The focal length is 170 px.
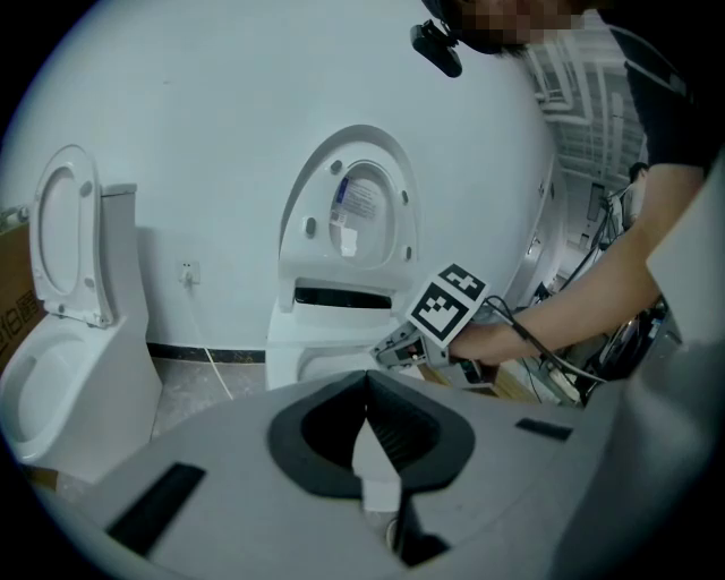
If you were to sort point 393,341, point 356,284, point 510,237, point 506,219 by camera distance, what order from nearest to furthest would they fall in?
point 393,341 → point 356,284 → point 506,219 → point 510,237

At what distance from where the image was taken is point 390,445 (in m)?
0.079

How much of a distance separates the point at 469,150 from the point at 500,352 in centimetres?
95.5

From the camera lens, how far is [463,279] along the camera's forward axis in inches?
7.30

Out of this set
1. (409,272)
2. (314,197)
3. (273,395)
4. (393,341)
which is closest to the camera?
(273,395)

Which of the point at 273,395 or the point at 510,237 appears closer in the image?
the point at 273,395

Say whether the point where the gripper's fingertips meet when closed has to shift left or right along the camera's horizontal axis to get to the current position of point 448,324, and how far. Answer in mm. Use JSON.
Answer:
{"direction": "right", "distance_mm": 86}

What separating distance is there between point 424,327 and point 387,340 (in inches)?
3.89

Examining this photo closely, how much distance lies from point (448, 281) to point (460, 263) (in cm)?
97.4

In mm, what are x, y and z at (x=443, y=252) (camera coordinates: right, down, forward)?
(436, -200, 867)

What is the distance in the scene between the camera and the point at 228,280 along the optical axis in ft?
1.637

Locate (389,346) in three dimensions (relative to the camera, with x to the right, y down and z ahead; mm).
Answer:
(43, 95, 272)

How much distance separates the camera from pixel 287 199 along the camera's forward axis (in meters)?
0.328

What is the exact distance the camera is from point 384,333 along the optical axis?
0.519m

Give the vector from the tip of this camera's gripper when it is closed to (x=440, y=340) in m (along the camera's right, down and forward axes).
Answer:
(0.081, 0.006, 0.072)

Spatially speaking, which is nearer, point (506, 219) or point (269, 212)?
point (269, 212)

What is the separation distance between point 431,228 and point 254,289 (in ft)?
2.607

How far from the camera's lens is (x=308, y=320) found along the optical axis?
416 mm

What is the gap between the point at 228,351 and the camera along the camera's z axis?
61.3 centimetres

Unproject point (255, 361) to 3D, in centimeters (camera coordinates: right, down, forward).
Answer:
(-51.1, 34.8, 69.7)

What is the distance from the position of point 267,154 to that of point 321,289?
426mm

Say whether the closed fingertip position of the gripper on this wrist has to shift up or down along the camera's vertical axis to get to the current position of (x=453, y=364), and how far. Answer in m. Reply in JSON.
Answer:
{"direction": "down", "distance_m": 0.042}

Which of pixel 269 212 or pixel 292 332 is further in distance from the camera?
pixel 269 212

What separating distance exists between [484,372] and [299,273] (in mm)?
391

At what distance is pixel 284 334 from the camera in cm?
38.1

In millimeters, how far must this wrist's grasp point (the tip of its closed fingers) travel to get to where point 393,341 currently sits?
169

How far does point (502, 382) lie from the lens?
2.472 feet
